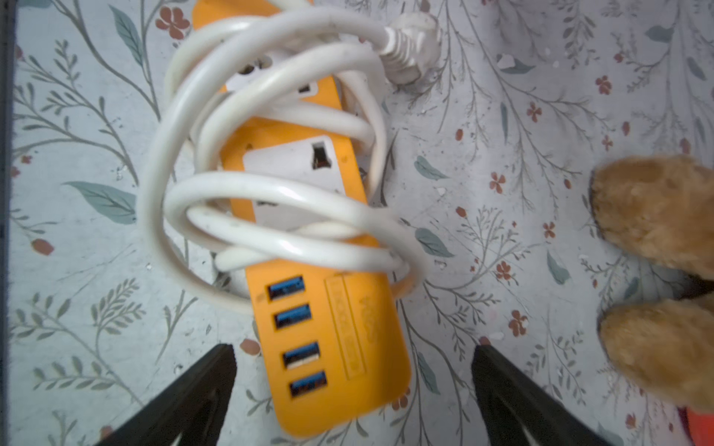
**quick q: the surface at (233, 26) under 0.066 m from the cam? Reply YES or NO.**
NO

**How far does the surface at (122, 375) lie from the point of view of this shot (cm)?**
It's roughly 12 cm from the lens.

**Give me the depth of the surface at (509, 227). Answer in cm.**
The depth is 18 cm.

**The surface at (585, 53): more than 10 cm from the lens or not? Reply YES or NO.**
YES

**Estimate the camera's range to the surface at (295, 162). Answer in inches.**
4 in.

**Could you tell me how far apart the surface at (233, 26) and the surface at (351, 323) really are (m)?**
Looks like 0.10 m.

